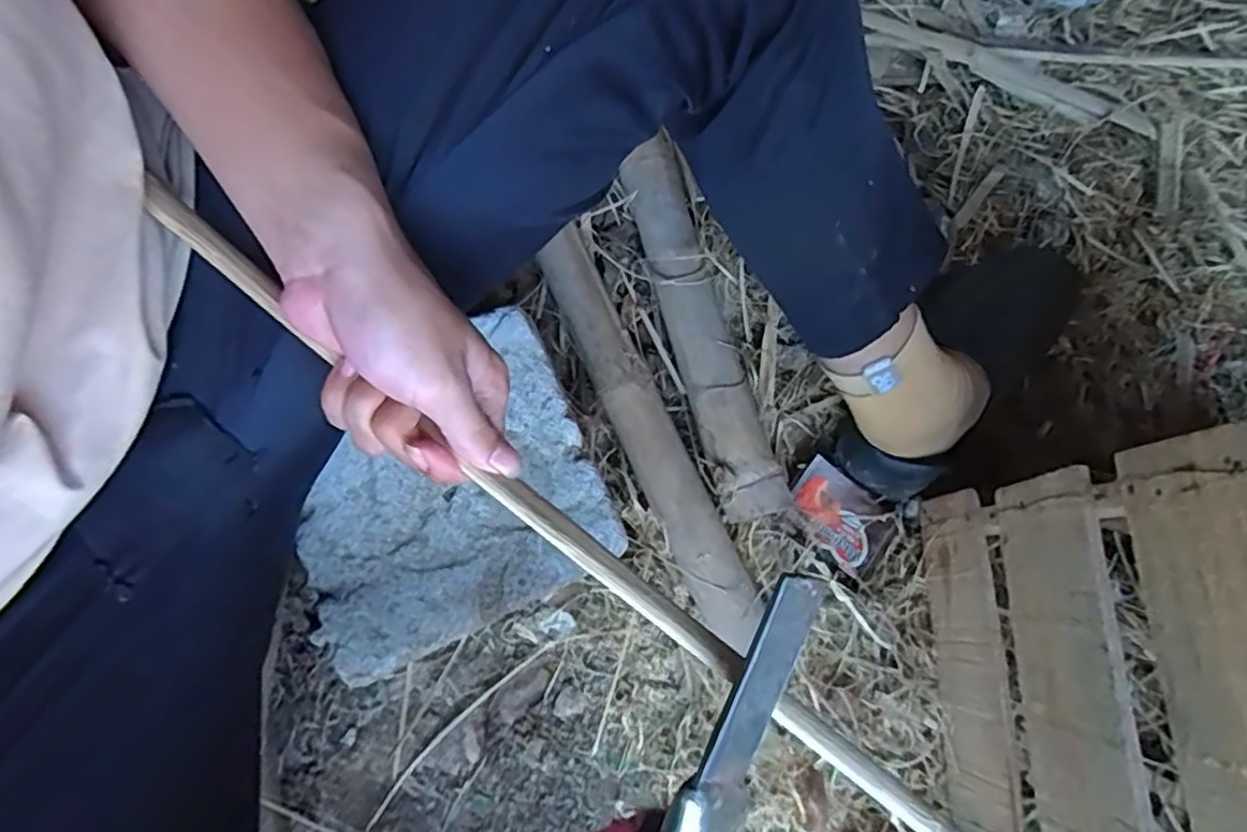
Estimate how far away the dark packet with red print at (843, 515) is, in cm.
56.7
